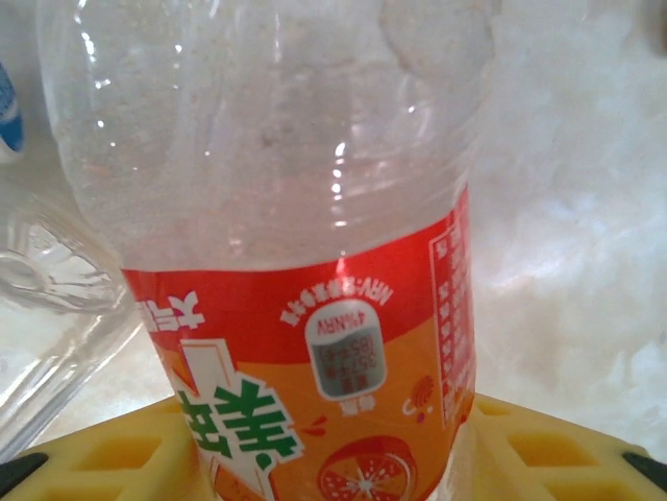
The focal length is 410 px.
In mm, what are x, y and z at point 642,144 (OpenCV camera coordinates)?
(110, -39, 144)

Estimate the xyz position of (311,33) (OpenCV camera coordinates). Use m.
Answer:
(-0.007, -0.066, 0.122)

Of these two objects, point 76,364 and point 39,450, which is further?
point 76,364

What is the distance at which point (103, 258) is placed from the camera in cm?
12.8

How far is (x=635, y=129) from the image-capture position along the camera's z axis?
14.3cm

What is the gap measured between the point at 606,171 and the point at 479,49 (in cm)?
6.4

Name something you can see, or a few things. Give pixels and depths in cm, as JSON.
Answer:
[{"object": "red-and-orange bottle", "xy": [313, 344], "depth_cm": 5.6}]

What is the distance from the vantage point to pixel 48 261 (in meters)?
0.126

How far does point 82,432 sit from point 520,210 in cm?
13.9

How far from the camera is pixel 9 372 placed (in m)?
0.131

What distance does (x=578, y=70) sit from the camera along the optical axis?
0.447 ft

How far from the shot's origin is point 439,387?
0.065 m

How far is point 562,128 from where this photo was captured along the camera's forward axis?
0.457ft

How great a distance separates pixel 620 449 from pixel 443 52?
0.115 metres

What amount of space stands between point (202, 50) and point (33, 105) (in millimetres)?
51

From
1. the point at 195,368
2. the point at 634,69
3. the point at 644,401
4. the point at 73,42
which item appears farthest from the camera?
the point at 644,401

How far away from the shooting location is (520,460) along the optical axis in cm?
6.2

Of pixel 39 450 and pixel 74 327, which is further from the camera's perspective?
pixel 74 327
